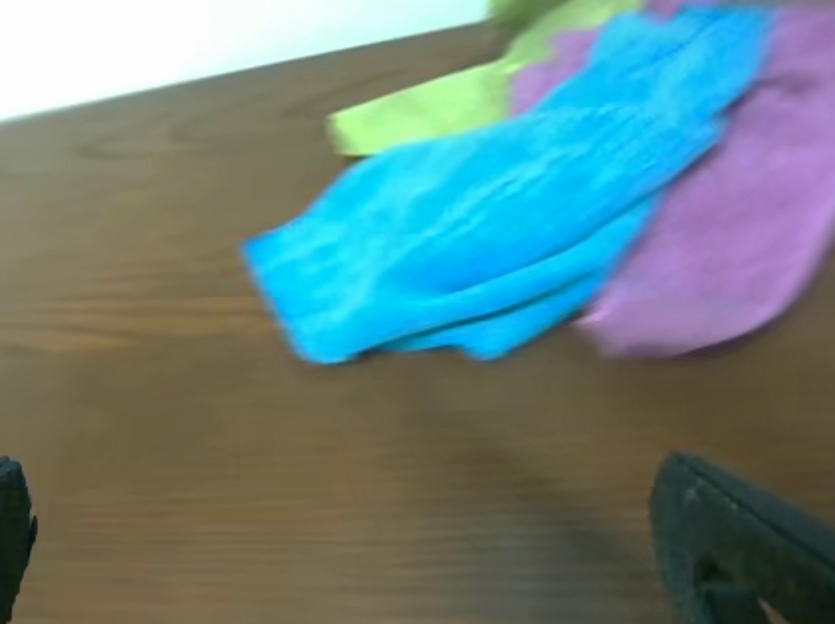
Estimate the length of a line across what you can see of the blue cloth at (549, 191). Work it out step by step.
Physical span ≈ 25.2 cm
Edges: (290, 338), (754, 76)
Span in pixels = √((754 − 290)² + (338 − 76)²) = 533 px
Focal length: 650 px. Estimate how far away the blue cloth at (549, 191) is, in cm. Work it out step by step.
Depth = focal length × physical span / span in pixels = 650 × 25.2 / 533 = 30.7 cm
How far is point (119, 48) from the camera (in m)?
0.64
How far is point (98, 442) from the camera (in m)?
0.32
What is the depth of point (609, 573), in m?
0.22
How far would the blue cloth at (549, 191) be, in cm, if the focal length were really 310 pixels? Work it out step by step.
Depth = focal length × physical span / span in pixels = 310 × 25.2 / 533 = 14.7 cm
